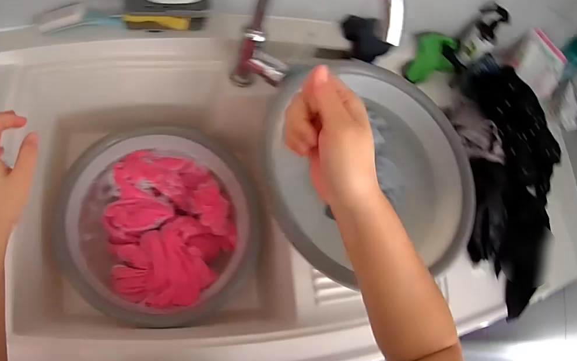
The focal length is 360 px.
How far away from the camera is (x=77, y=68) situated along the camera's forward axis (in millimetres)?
551

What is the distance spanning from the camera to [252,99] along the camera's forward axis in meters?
0.657

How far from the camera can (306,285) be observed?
1.849ft

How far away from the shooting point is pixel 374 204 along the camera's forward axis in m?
0.297

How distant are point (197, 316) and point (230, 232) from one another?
174 millimetres

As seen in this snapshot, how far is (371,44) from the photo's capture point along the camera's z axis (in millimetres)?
690

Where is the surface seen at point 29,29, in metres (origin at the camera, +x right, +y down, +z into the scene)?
(-0.442, -0.277, 0.471)

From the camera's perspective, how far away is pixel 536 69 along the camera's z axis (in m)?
0.797

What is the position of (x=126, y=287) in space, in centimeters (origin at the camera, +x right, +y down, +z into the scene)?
(-29.1, 20.0, 58.8)

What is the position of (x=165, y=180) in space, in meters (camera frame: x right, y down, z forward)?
(-0.238, -0.001, 0.666)

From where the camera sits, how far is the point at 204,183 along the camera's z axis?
0.681 meters

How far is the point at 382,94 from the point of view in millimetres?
779

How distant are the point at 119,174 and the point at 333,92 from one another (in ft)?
1.696

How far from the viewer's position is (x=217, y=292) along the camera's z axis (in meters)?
0.604

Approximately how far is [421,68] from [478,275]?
0.462m
